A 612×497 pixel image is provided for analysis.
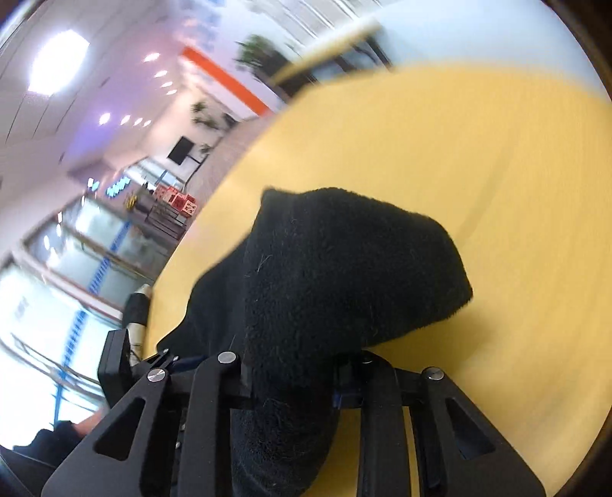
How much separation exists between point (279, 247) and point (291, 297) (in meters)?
0.020

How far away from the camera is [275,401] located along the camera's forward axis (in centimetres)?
7.5

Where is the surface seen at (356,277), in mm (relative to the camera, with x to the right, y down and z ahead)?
(22, 8, 80)

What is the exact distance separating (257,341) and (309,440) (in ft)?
0.171

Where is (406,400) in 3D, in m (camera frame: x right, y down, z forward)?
(0.040, 0.053, 0.066)

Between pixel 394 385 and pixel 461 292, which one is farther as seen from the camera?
pixel 461 292

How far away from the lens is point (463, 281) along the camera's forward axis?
0.090 m

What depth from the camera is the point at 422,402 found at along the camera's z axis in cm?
6.0

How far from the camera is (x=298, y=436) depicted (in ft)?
0.251

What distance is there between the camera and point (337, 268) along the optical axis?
0.263ft

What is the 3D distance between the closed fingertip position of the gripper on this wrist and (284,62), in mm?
2703

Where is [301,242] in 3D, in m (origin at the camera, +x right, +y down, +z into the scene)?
(0.002, -0.004, 0.085)

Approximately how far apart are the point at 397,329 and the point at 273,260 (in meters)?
0.054

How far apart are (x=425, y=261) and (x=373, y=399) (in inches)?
2.26

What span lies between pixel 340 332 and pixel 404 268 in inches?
1.35

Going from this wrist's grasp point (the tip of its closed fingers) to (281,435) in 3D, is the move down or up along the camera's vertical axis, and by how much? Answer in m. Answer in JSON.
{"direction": "down", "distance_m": 0.038}

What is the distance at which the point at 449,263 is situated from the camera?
0.292 ft

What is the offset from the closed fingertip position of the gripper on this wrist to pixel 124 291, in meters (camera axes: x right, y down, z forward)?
(-2.213, 0.464, 2.363)

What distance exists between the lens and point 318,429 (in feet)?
0.258

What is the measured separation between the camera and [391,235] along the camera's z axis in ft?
0.287

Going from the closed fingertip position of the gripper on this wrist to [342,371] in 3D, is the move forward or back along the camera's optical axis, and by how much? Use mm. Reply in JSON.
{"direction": "back", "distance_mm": 50}

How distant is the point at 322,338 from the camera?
7.6cm
